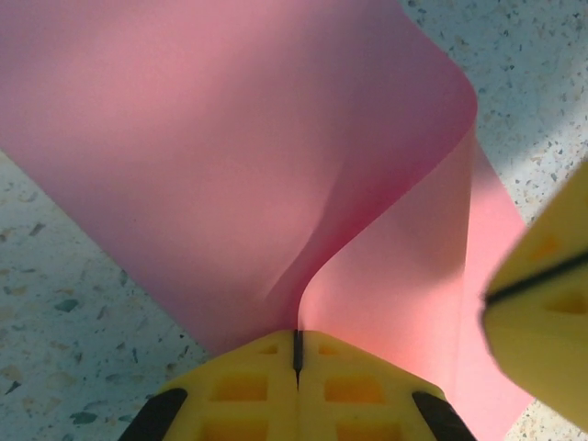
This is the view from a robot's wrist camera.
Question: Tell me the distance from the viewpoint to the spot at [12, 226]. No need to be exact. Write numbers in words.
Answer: three inches

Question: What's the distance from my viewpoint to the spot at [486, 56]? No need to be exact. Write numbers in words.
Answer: four inches

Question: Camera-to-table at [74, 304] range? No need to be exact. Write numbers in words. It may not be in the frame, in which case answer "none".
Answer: three inches

